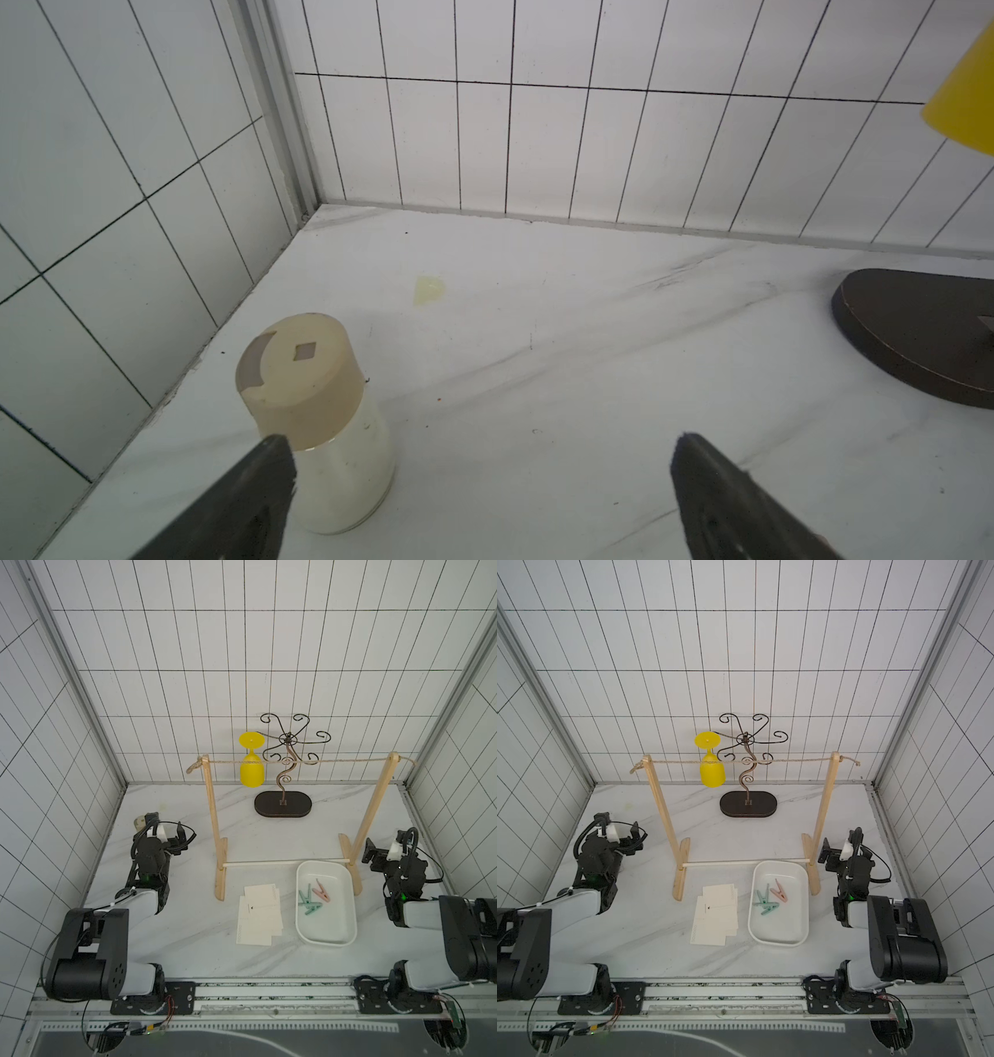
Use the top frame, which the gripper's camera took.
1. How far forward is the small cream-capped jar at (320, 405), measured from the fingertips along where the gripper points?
approx. 5.6cm
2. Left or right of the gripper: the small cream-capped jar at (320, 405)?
left
